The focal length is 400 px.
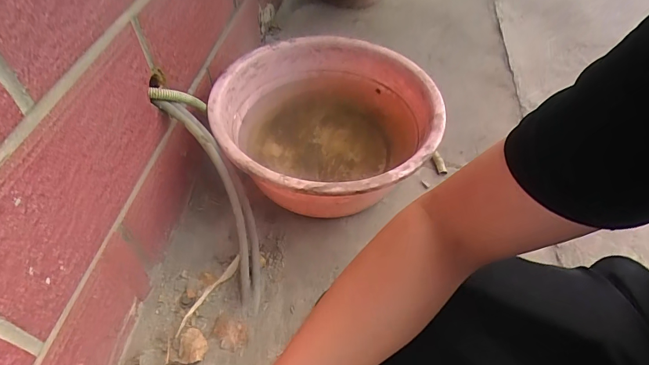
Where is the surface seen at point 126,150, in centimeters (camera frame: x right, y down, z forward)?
(-30.1, -4.9, 60.6)

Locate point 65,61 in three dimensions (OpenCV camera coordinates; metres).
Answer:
(-0.303, -0.141, 0.468)

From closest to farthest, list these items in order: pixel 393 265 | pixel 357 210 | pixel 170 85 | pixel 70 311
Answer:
pixel 393 265 < pixel 70 311 < pixel 170 85 < pixel 357 210

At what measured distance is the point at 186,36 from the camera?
72.2cm

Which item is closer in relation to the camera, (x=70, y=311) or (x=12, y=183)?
(x=12, y=183)

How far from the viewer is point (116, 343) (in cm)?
63.9

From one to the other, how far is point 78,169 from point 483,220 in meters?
0.478

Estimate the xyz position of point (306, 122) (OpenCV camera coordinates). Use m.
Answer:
(-0.043, -0.138, 0.929)

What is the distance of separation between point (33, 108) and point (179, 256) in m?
0.399

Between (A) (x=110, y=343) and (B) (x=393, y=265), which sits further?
(A) (x=110, y=343)

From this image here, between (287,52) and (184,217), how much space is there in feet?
1.419

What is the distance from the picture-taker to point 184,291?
731mm

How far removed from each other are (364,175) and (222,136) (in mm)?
321

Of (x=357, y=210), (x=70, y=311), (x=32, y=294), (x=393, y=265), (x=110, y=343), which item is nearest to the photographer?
(x=393, y=265)

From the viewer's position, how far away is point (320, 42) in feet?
3.050

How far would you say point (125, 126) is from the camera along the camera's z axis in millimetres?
595

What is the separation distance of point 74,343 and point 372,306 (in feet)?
1.433

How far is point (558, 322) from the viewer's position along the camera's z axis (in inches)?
13.98

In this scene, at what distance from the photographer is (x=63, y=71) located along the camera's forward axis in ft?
1.530

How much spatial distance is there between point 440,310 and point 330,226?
0.470 metres

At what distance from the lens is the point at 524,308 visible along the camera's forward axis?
0.367m

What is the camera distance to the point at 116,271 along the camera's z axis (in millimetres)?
614

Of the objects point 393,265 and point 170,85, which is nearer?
point 393,265
